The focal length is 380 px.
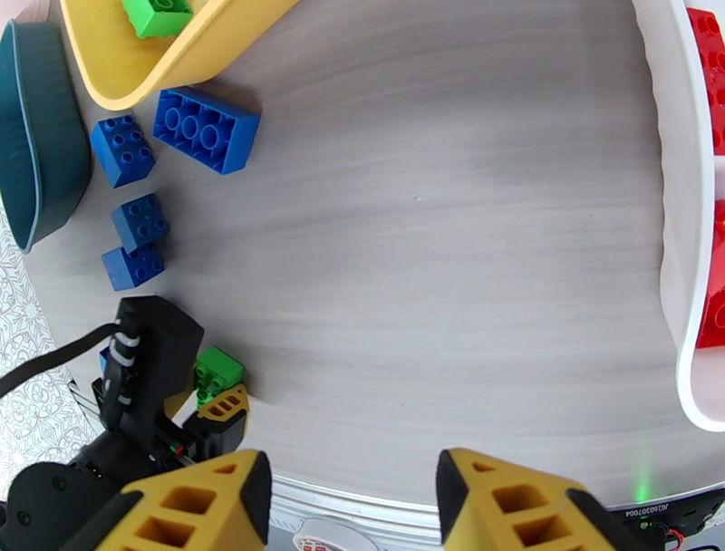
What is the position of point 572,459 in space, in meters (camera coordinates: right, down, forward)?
(0.137, 0.116, 0.195)

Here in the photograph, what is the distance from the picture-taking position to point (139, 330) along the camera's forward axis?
6.57 inches

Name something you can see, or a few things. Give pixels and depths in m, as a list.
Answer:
- shallow white plastic bin (675, 227): 0.121 m

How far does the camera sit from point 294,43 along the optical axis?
0.520 feet

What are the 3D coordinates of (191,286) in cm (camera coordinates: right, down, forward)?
(-12.1, 0.5, 25.8)

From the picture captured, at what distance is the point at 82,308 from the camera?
1.224ft

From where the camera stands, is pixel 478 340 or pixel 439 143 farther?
pixel 478 340

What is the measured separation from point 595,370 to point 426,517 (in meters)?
0.199

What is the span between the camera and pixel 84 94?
0.231 meters

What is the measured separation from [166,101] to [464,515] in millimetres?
228

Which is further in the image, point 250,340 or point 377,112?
point 250,340

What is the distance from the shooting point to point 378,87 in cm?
15.5

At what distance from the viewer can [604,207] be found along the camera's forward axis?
0.137m

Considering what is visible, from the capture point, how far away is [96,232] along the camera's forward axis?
11.47 inches

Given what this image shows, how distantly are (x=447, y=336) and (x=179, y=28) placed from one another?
236 millimetres

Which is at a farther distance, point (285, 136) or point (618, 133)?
point (285, 136)

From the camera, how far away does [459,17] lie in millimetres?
128

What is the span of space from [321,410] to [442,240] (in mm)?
152
